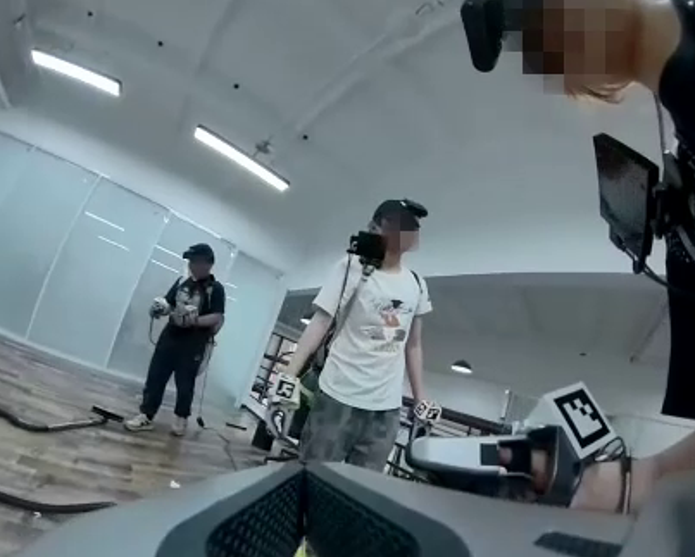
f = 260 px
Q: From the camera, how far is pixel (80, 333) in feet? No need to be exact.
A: 7 feet.
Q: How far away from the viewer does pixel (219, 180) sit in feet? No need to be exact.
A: 12 feet.
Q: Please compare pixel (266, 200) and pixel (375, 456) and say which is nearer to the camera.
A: Pixel (375, 456).
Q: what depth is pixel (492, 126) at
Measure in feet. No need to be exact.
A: 9 feet.
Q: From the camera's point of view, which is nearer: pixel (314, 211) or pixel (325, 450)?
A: Pixel (325, 450).
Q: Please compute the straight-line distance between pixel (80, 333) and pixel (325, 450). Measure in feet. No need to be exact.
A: 12 feet.
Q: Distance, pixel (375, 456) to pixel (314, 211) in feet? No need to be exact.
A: 14 feet.
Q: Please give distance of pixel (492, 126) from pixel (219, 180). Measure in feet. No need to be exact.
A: 12 feet.
